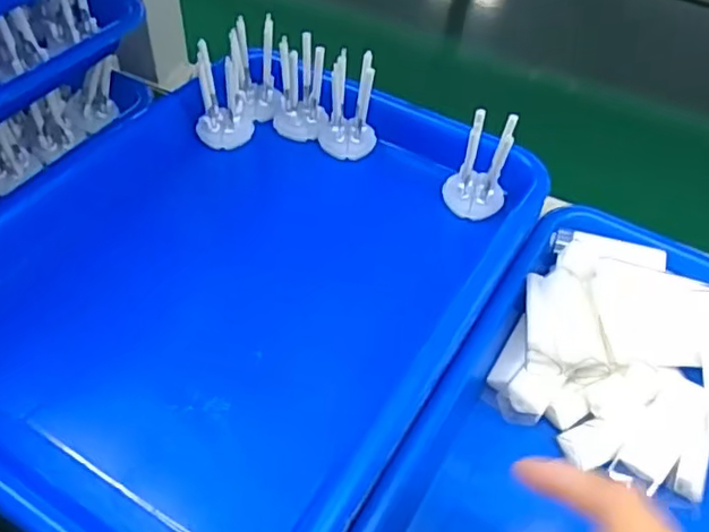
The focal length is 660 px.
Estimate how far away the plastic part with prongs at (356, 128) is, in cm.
43.3
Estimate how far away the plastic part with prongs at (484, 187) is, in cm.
40.2
